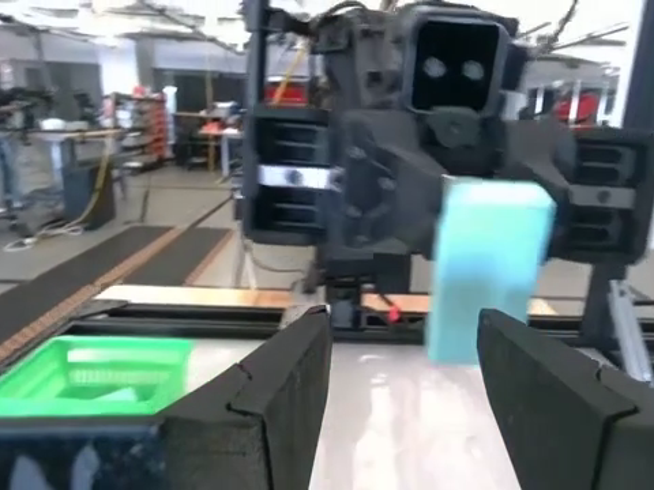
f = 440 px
> What is the distance between the camera and the spot at pixel (578, 95) in centimetres? Leave out the unit.
441.5
> Measured from the camera, is the spot at pixel (418, 213) farther than the spot at pixel (6, 46)?
no
> the depth at the spot at pixel (305, 198) in centimetres? Leave out the unit.
20.8
> what is distance of the spot at pixel (572, 354) to the camera
Report lengths in centimetres. Leave out the unit.
7.5
> Work out how far the spot at pixel (305, 198) is from the spot at pixel (61, 53). Report lengths in centimetres. Leave out the unit.
577.1
> I'd like to know the distance between the spot at pixel (229, 340) and the spot at pixel (6, 46). Report lengths in centimetres. Leave out the unit.
549.6
> does the camera sit more than 40 centimetres from the spot at pixel (229, 340)
yes
> From the camera, how far is the spot at pixel (61, 53) in centimetres? Leave out the unit.
487.3
